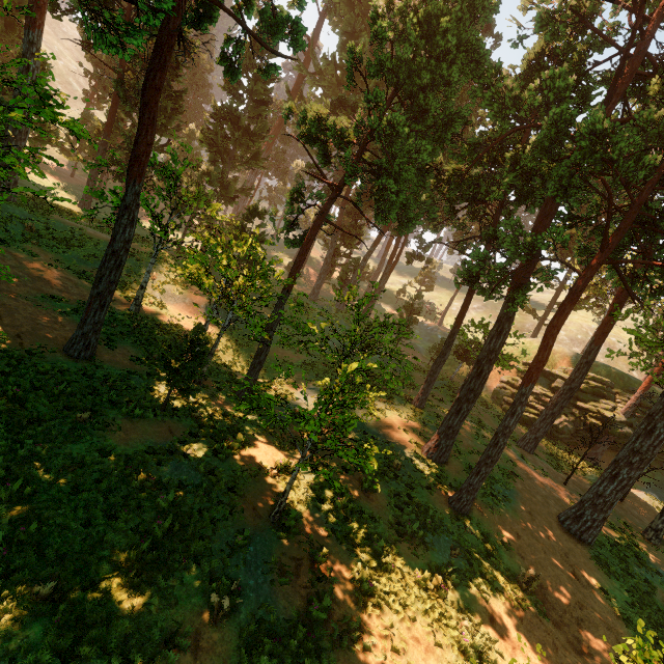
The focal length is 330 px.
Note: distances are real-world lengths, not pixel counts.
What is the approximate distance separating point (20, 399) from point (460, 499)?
1596cm

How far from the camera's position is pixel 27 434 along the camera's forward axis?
905 centimetres

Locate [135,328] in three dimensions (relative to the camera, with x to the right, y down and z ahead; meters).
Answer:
(-10.81, -0.20, 18.25)

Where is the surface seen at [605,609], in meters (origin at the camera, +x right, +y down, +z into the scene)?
(9.76, 9.91, 11.85)

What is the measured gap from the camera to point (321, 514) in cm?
1102

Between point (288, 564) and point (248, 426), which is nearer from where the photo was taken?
point (288, 564)

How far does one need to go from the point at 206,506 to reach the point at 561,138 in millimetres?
17075

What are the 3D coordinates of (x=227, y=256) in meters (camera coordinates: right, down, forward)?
(-5.76, -4.15, 18.33)

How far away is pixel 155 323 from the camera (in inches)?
798

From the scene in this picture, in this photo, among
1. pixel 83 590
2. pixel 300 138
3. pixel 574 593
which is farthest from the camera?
pixel 300 138

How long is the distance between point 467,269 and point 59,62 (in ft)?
329

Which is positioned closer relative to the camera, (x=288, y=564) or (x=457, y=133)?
(x=288, y=564)

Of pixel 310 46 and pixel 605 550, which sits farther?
pixel 310 46

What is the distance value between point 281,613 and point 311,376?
17.4 metres

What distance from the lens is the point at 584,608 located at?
11586mm

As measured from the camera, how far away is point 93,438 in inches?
395

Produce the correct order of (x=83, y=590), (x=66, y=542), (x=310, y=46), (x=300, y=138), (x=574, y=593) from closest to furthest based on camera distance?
(x=83, y=590) → (x=66, y=542) → (x=574, y=593) → (x=300, y=138) → (x=310, y=46)

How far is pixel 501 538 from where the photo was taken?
1349cm

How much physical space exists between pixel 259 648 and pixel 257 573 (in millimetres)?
1755

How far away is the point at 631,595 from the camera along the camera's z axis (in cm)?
1325

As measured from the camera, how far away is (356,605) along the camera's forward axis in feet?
27.4

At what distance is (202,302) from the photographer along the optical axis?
25969mm

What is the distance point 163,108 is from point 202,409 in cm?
3591
